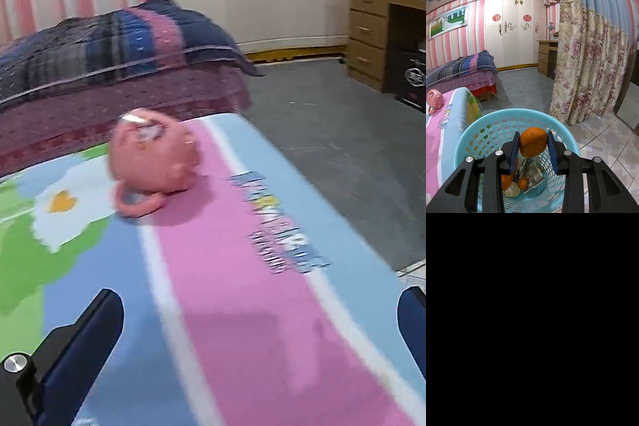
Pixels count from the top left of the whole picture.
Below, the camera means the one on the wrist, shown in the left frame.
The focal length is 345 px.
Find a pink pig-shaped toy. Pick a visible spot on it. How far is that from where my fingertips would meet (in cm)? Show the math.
Where the fingertips would meet: at (257, 287), depth ≈ 13.1 cm
Pink pig-shaped toy: at (152, 160), depth ≈ 29.4 cm
Forward = object depth − fingertip depth = 29.4 − 13.1 = 16.3 cm
Right of the fingertips ≈ -9.3 cm
Down from the fingertips ≈ -6.7 cm
Total distance = √(forward² + right² + down²) = √(16.3² + (-9.3)² + (-6.7)²) = 19.9 cm
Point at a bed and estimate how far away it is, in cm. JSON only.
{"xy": [64, 65], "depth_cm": 87.1}
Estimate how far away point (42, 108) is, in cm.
87.2
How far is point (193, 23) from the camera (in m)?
1.02
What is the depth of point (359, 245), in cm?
27.1
